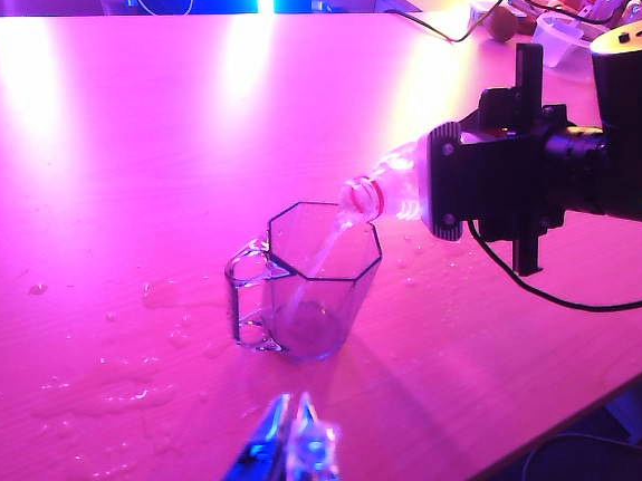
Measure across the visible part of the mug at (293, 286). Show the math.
Actual size ≈ 12.1 cm
Edges: (265, 349), (330, 203)
Apparent size = √((330 - 265)² + (349 - 203)²) = 160 px
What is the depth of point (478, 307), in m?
0.467
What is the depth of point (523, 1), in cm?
105.0
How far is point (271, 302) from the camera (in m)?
0.350
